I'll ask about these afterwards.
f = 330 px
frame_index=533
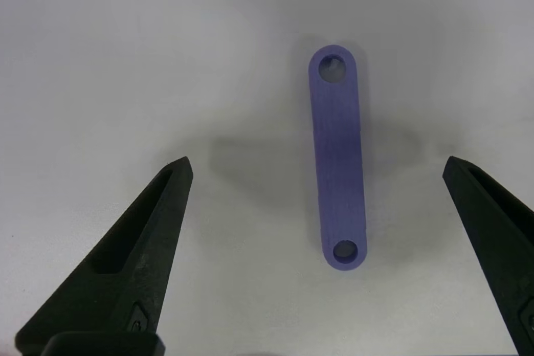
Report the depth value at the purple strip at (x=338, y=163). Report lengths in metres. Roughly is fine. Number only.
0.13
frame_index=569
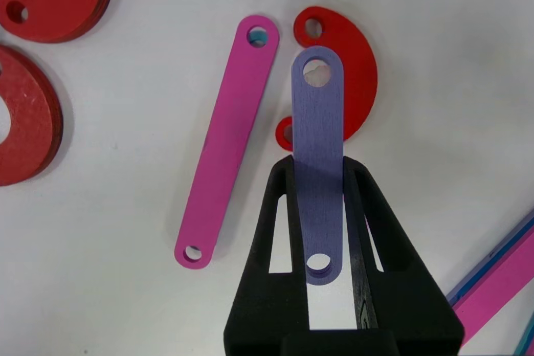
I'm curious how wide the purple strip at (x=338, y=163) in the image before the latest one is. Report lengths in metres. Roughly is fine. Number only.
0.02
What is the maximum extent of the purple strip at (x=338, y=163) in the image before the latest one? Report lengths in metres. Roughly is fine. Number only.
0.09
